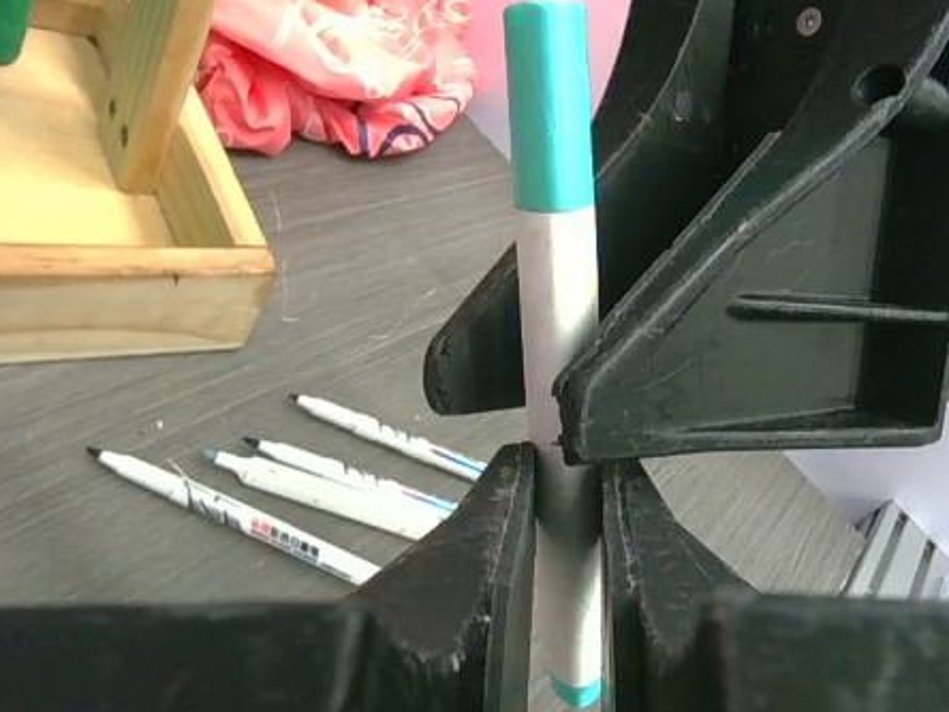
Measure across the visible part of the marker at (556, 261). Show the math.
True size ~ 12.0 cm
Edges: (544, 1), (579, 706)
Apparent size = sqrt((579 - 544)**2 + (706 - 1)**2) = 706 px
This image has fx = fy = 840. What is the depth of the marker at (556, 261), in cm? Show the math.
Distance = focal length * true size / apparent size = 840 * 12.0 / 706 = 14.3 cm
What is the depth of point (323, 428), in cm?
39.2
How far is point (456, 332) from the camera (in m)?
0.143
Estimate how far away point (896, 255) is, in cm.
15.6
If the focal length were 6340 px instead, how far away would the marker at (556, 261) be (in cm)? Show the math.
Distance = focal length * true size / apparent size = 6340 * 12.0 / 706 = 107.8 cm
